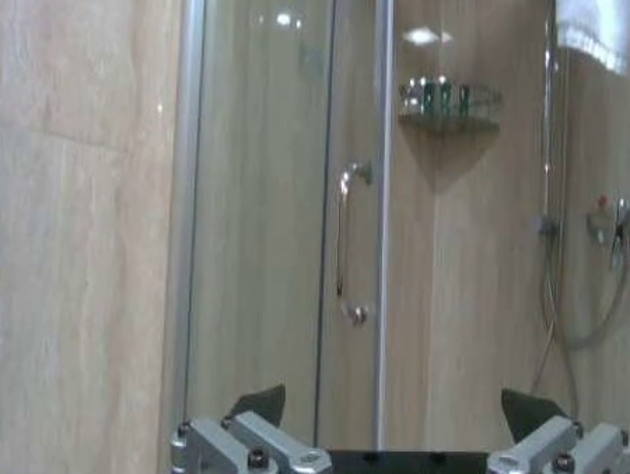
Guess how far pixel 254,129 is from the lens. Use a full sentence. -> Looking through the camera, pixel 254,129 is about 72.5 cm away.
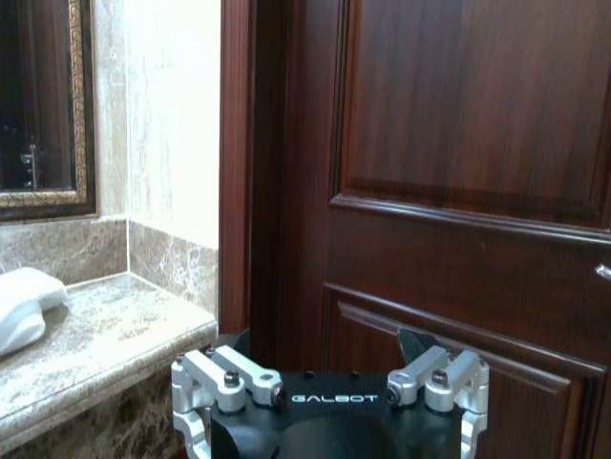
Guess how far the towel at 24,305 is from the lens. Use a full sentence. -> Looking through the camera, the towel at 24,305 is about 48.4 cm away.
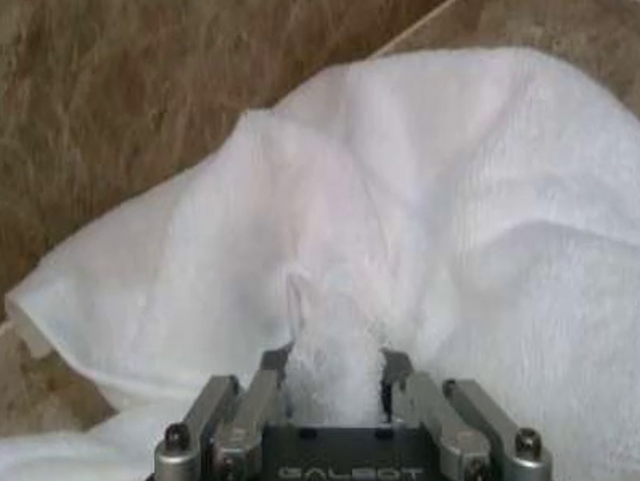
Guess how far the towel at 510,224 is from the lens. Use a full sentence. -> Looking through the camera, the towel at 510,224 is about 21.2 cm away.
